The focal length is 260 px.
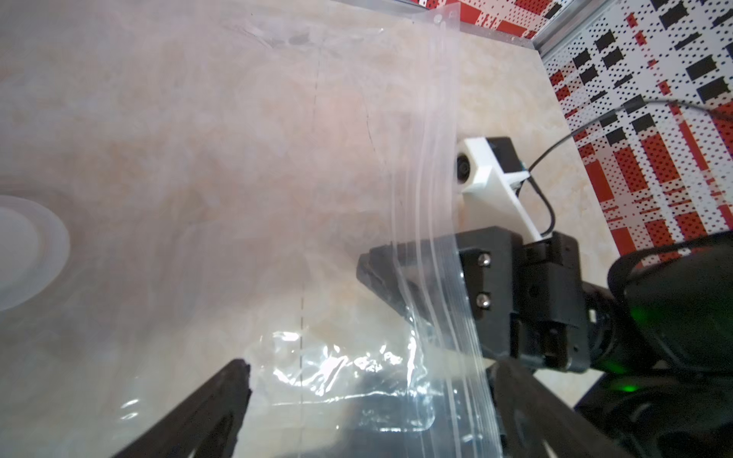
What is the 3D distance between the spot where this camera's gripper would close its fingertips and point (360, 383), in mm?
107

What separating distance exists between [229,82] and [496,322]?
0.246 meters

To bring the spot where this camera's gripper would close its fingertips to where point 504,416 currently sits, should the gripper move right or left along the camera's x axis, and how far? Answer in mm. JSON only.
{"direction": "right", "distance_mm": 47}

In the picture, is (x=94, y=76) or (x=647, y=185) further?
(x=647, y=185)

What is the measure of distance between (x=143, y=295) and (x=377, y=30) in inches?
12.44

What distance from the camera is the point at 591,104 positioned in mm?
448

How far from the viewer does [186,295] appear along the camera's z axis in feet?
0.519

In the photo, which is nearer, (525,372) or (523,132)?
(525,372)

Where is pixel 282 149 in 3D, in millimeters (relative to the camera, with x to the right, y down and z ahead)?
(-70, -59, 208)

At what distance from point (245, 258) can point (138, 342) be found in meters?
0.069

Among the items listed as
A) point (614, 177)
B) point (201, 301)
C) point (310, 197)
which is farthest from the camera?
point (614, 177)

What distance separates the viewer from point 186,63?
0.195 metres

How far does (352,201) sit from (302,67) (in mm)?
127

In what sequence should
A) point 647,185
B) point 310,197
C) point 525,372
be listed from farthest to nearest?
point 647,185, point 310,197, point 525,372

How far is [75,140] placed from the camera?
0.156 meters

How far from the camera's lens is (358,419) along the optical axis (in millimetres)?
179

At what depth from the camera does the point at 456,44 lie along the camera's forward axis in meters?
0.347

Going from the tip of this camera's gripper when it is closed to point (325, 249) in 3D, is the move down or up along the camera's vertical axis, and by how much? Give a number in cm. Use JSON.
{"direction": "up", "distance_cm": 3.3}

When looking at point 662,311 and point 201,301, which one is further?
point 201,301

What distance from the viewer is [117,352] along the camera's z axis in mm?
139

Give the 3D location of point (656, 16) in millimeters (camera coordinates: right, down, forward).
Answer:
(413, -283, 367)

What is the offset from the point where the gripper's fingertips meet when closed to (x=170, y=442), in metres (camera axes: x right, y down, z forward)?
(-0.047, -0.003, -0.035)

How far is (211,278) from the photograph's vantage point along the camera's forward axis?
0.544 feet

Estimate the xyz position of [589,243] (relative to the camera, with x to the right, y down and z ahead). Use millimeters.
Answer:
(303, 22, 352)

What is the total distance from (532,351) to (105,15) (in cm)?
33.8

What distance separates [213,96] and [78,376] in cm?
18.0

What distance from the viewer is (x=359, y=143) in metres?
0.241
